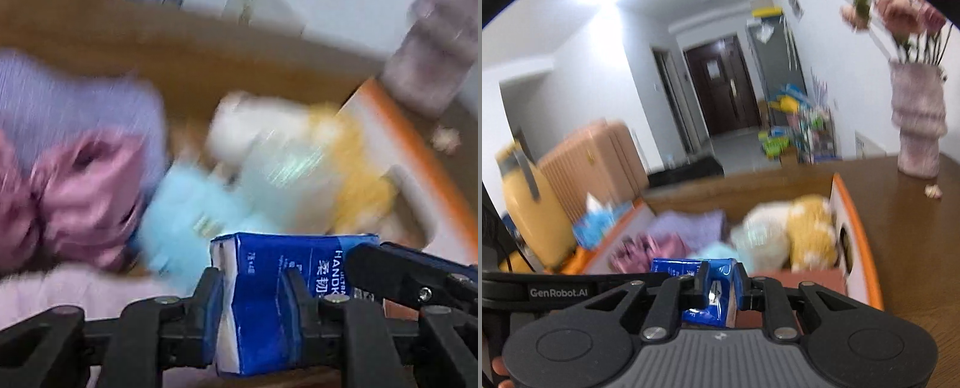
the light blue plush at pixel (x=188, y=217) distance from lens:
22.2 cm
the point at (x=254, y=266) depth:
15.7 cm
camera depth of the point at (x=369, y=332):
8.7 cm
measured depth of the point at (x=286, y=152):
27.1 cm
